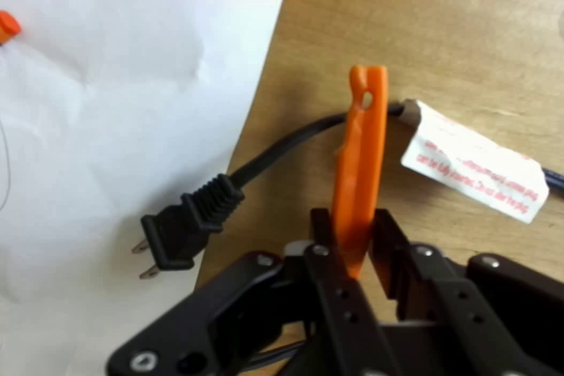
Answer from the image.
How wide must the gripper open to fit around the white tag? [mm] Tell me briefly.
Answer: Close to 24 millimetres.
